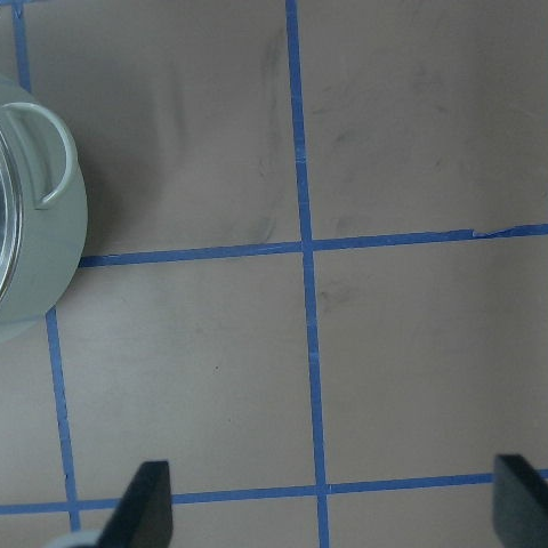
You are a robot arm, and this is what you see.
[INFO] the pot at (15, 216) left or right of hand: Left.
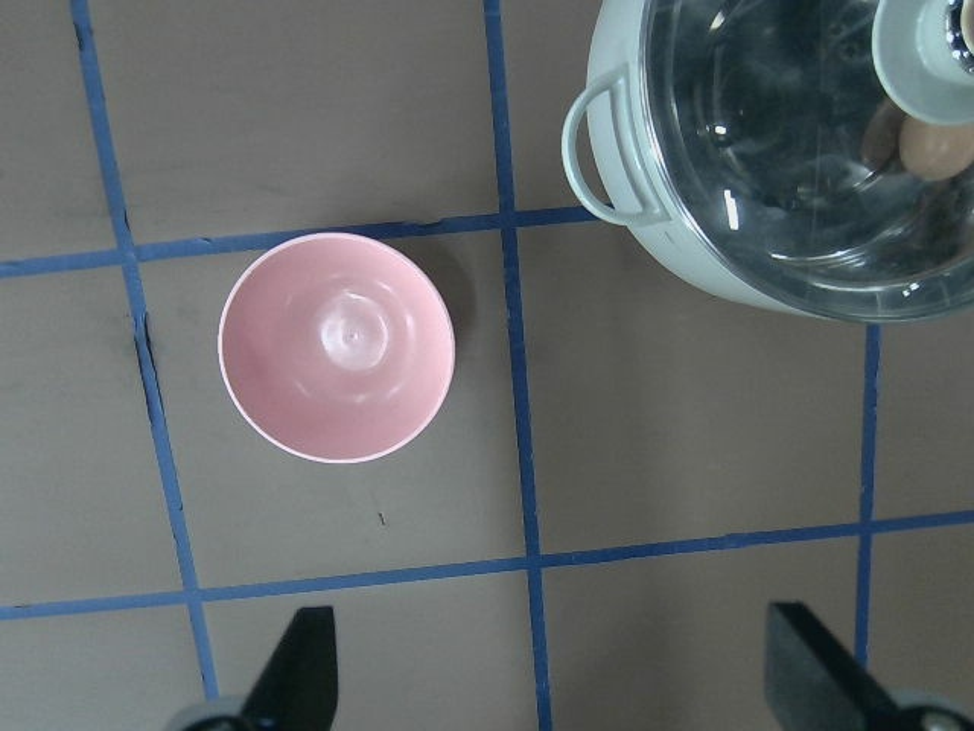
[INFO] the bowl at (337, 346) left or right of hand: Left.
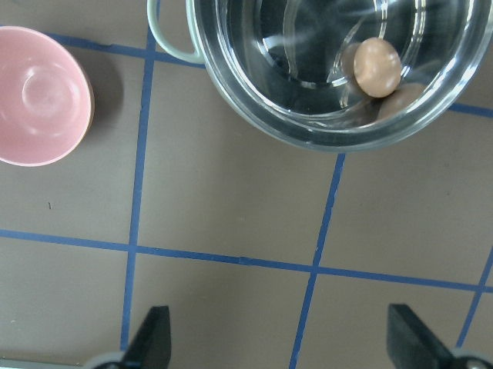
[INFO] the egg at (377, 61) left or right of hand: Right.
